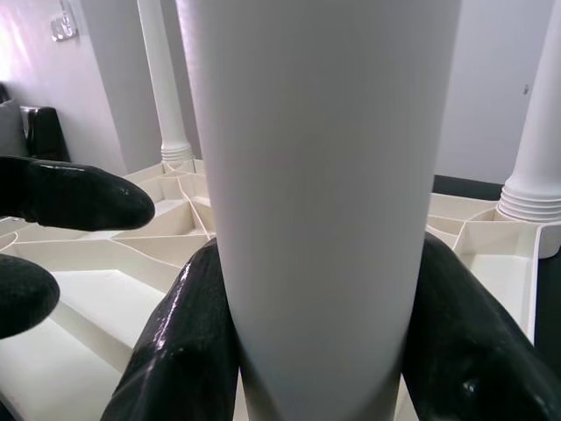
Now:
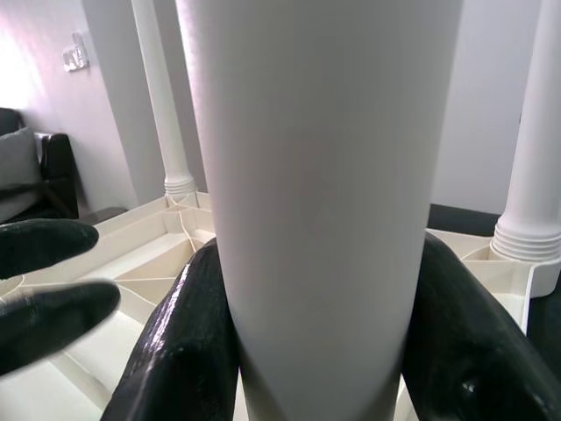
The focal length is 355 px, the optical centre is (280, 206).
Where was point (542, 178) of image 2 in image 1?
[553, 137]
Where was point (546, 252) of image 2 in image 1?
[555, 212]
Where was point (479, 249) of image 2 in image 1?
[485, 211]
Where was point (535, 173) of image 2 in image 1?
[546, 132]
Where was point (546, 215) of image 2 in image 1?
[556, 175]
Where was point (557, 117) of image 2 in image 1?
out of view
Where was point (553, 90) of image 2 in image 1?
out of view
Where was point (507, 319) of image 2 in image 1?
on the gripper
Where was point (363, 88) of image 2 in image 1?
out of view
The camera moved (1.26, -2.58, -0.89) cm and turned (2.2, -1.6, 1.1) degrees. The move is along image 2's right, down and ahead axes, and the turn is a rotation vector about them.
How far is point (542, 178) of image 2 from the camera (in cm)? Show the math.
Same point in image 1: (553, 137)
Lens distortion: small
Corrected for the turn = (553, 137) rotated by (-2.2, 1.6, -1.1) degrees = (566, 144)
Parallax in y = 144 − 178 = -34 px
Pixels from centre = 144 − 206 = -62 px
Depth = (focal length × move down − pixels from centre × move ahead) / parallax = (355 × (-2.58) − (-62) × (-0.89)) / (-34) = (-915.9 − 55.18) / (-34) = -971.08 / (-34) = 28.6 cm
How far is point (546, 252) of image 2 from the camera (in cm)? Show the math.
Same point in image 1: (555, 212)
Lens distortion: small
Corrected for the turn = (555, 212) rotated by (-2.2, 1.6, -1.1) degrees = (572, 220)
Parallax in y = 220 − 252 = -32 px
Pixels from centre = 220 − 206 = 14 px
Depth = (focal length × move down − pixels from centre × move ahead) / parallax = (355 × (-2.58) − 14 × (-0.89)) / (-32) = (-915.9 − (-12.46)) / (-32) = -903.44 / (-32) = 28.2 cm
